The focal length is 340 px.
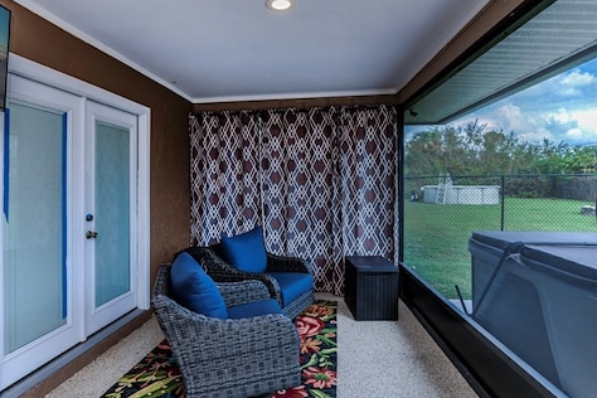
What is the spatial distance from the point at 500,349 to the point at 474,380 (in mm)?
359

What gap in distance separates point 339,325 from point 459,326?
1057 mm

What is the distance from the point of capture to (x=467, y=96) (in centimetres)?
293

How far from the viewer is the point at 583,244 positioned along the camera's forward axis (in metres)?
1.80

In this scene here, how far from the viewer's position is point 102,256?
9.26 ft

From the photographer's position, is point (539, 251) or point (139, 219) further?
point (139, 219)

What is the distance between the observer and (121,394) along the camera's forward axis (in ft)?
6.88

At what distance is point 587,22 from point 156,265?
12.3 ft

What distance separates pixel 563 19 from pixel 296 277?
105 inches

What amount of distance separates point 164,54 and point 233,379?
2.56 meters

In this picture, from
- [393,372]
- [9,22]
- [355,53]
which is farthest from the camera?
[355,53]

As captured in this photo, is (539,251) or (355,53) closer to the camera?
(539,251)

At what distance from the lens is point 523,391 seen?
1863 millimetres

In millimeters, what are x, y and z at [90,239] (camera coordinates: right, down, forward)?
(-1691, 331, 2627)

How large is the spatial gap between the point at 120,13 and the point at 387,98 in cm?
298

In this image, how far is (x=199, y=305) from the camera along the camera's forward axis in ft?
6.66

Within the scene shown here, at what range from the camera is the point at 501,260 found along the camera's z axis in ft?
8.02

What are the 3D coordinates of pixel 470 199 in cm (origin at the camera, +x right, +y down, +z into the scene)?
(137, 0, 285)

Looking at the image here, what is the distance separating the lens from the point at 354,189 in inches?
161

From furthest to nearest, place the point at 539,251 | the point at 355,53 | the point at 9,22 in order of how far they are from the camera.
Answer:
the point at 355,53, the point at 539,251, the point at 9,22

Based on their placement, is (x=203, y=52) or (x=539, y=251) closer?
(x=539, y=251)

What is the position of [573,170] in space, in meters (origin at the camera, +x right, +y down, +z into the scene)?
(1.37, -0.14, 1.82)

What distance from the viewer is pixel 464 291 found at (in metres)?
2.83
